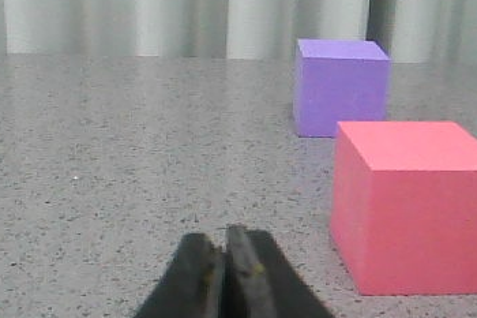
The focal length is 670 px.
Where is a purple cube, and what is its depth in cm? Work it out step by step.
Location: (341, 88)
Edge pixels: (295, 87), (387, 90)
Size in pixels = √((387 - 295)² + (90 - 87)²) = 92 px
Actual size ≈ 6.5 cm
Distance from the camera = focal length · actual size / size in pixels = 670 · 6.5 / 92 = 47.3 cm
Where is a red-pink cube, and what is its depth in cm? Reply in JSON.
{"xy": [419, 209], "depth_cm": 28.3}
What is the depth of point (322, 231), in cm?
35.0
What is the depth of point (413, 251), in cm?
29.0
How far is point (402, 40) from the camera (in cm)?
71.6
